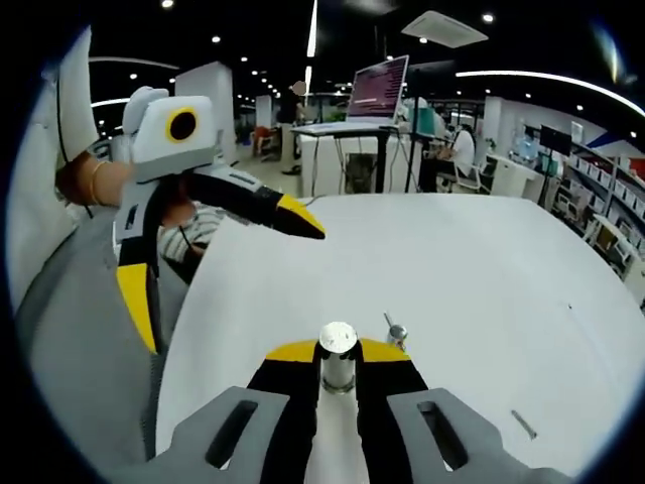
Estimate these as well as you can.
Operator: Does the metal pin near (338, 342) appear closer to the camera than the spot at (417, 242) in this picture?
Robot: Yes
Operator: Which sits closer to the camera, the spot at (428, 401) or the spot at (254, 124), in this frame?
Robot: That would be the spot at (428, 401).
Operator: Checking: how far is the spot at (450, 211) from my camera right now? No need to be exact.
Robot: It's roughly 46 centimetres from the lens.
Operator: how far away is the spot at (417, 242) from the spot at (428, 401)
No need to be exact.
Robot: It's about 32 centimetres.
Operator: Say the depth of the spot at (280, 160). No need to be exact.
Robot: About 419 centimetres from the camera.
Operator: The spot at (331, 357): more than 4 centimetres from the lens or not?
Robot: Yes
